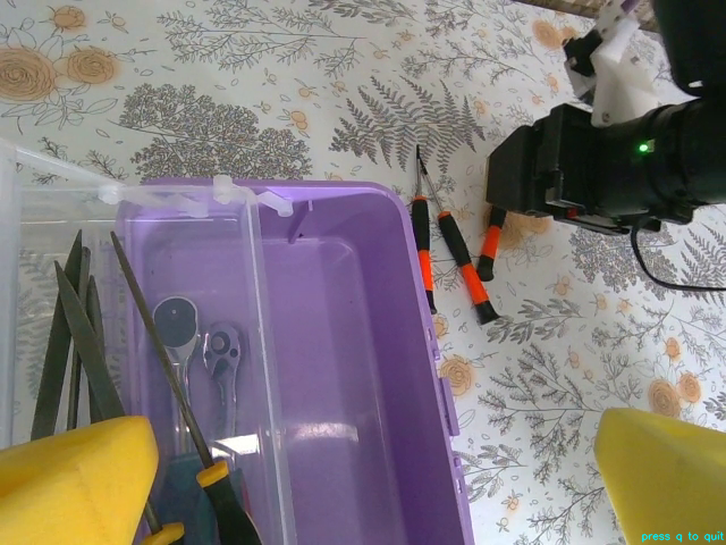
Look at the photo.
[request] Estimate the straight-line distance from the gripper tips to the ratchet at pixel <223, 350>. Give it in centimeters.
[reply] About 18.2 centimetres.
